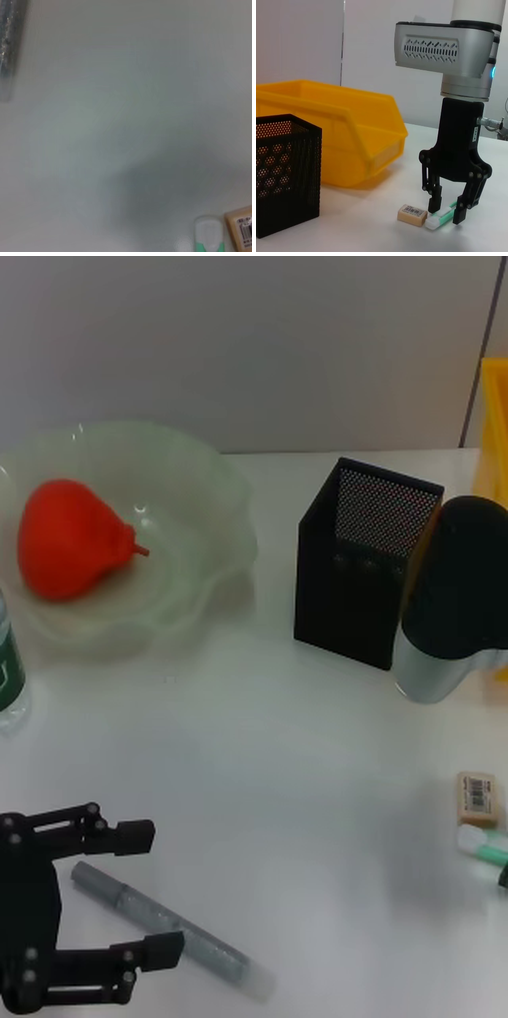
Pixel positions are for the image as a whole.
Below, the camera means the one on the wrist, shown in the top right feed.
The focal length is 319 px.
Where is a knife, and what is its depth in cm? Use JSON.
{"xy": [441, 217], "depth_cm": 38.7}
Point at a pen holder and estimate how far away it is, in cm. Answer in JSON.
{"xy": [285, 176], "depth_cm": 33.3}
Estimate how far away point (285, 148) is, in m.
0.324
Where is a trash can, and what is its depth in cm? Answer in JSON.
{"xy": [335, 131], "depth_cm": 42.7}
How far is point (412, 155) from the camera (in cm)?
61.2
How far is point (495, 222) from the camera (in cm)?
41.7
